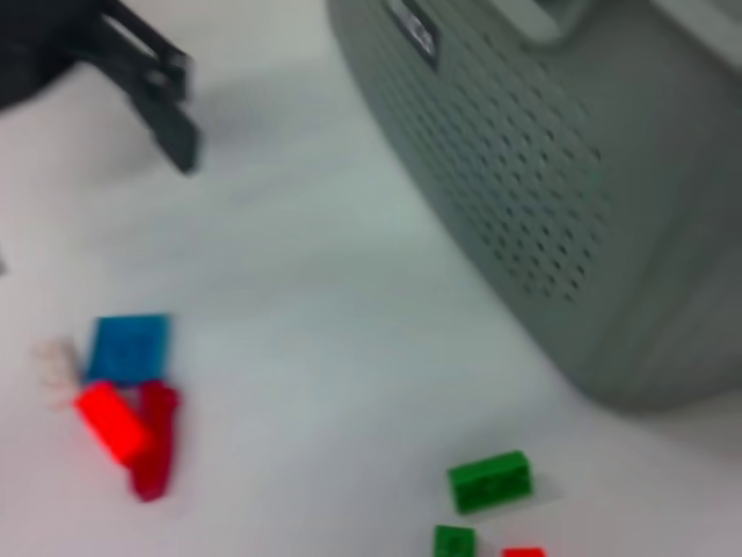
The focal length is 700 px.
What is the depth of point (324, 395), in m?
0.316
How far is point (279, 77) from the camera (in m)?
0.434
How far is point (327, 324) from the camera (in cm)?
33.6
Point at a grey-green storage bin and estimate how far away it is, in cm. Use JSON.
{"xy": [570, 138], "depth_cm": 21.8}
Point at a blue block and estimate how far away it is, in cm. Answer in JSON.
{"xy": [130, 347], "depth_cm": 32.3}
